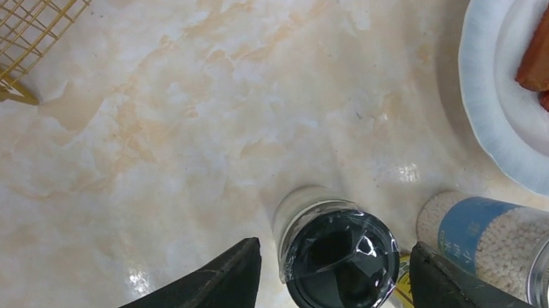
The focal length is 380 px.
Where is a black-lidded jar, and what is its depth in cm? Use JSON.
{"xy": [338, 265], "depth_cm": 19.0}
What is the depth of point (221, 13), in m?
0.269
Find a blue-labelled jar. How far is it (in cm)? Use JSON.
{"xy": [515, 255], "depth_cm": 19.9}
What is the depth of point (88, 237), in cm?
27.3
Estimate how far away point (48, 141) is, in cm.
25.9
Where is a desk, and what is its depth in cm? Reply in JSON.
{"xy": [173, 141], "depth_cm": 27.5}
